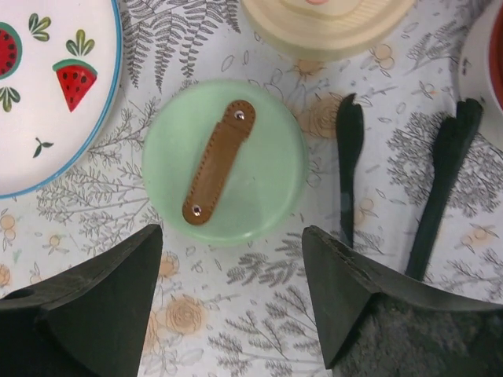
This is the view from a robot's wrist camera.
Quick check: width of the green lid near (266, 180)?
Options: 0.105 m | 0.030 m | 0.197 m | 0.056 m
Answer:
0.105 m
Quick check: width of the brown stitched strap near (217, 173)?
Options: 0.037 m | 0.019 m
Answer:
0.019 m
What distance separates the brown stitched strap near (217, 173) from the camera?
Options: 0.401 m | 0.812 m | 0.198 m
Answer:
0.198 m
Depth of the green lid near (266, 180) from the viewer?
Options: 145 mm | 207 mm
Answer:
207 mm
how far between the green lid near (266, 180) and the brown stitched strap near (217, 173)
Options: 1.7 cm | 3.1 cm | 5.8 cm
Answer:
3.1 cm
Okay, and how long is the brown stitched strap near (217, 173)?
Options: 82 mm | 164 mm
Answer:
82 mm
